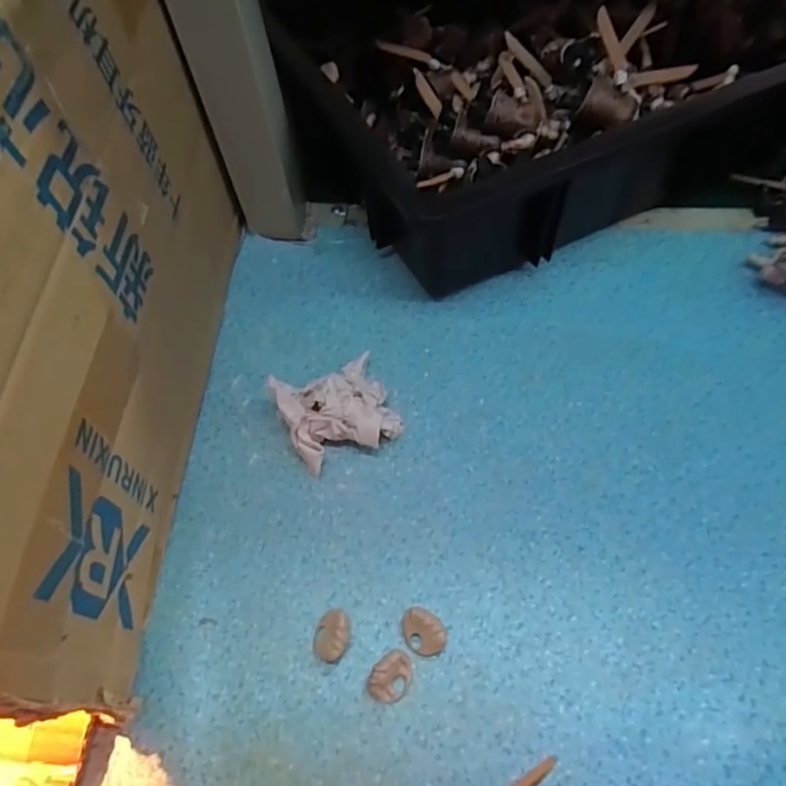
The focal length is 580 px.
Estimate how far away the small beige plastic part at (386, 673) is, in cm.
28.1
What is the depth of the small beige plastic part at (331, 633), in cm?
29.2
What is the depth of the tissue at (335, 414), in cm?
34.2
